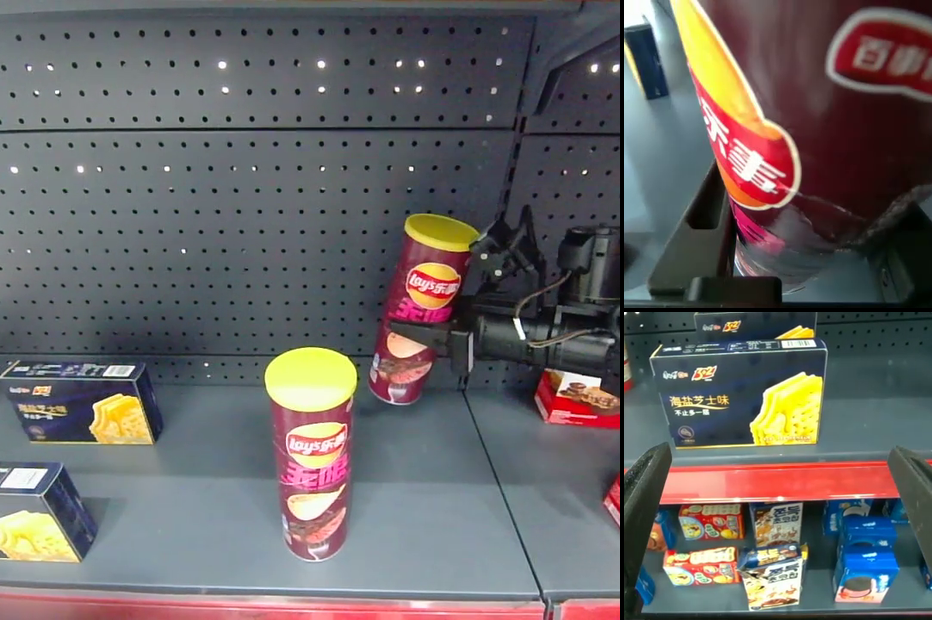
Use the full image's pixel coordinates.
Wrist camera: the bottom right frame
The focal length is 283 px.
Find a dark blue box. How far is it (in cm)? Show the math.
Position in the image: (740, 393)
Edge pixels: (659, 396), (823, 391)
Size in the image = sqrt((823 - 659)**2 + (396 - 391)**2) = 164 px
Physical size ~ 15.7 cm
Depth = focal length * physical size / size in the image = 283 * 15.7 / 164 = 27.1 cm
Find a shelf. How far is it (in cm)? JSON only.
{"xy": [894, 428], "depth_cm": 33.0}
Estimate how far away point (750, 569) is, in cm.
48.0
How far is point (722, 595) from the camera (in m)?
0.592
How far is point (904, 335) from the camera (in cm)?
47.8
